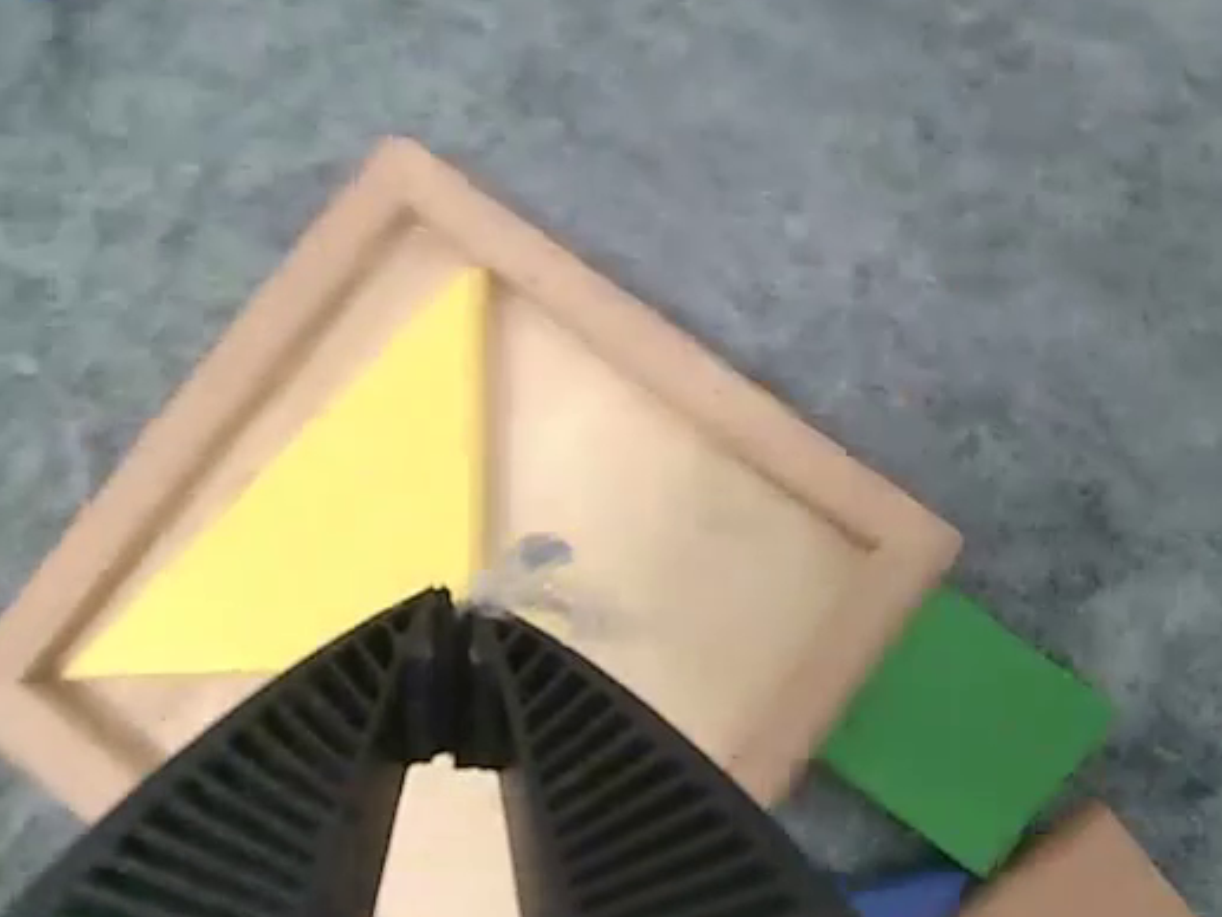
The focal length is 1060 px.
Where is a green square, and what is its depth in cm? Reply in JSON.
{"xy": [960, 722], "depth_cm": 17.8}
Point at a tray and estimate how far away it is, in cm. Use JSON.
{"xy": [171, 440], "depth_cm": 19.6}
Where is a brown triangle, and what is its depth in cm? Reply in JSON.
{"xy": [1086, 904], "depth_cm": 17.1}
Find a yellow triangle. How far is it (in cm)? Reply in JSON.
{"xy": [329, 514], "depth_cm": 19.4}
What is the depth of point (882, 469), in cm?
18.6
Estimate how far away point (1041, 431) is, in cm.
18.5
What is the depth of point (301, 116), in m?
0.209
